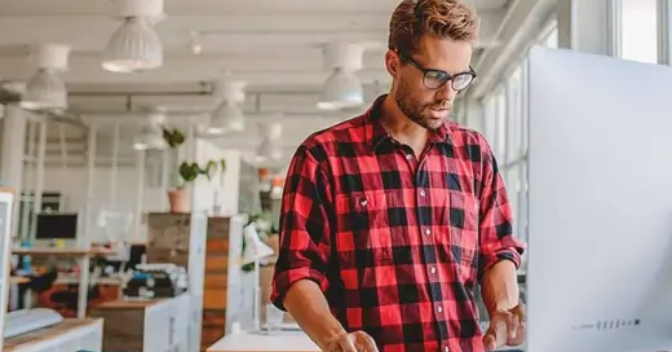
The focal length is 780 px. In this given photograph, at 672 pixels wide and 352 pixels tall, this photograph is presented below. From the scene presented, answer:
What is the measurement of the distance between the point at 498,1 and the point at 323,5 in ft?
5.08

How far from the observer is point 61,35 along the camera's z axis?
752cm

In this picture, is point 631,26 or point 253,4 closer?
point 631,26

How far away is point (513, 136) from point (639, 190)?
6.59m

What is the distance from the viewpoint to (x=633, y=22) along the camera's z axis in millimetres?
4171

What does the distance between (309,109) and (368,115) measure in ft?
33.4

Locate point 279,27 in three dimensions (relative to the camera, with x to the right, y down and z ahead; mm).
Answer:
(-525, -1385, 7335)

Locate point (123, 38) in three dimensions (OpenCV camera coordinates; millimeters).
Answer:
(-1370, -888, 5088)

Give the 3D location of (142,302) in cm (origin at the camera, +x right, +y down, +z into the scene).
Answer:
(-140, 91, 574)

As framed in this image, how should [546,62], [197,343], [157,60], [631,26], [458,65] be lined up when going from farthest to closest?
[197,343], [157,60], [631,26], [458,65], [546,62]

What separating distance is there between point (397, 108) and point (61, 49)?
19.8 ft

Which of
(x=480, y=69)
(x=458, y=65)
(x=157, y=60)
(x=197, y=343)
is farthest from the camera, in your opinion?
(x=480, y=69)

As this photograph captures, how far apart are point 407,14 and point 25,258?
29.3ft

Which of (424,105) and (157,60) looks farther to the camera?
(157,60)

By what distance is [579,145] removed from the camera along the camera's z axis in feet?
3.81

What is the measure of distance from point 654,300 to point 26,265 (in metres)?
9.12

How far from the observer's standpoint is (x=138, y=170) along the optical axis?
13.4 metres

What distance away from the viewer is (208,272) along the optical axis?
711 cm

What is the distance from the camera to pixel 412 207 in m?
1.72

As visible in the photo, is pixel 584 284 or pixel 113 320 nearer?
pixel 584 284

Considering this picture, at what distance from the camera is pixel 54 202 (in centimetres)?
1261

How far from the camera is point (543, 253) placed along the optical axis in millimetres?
1139

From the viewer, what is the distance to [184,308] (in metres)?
6.39
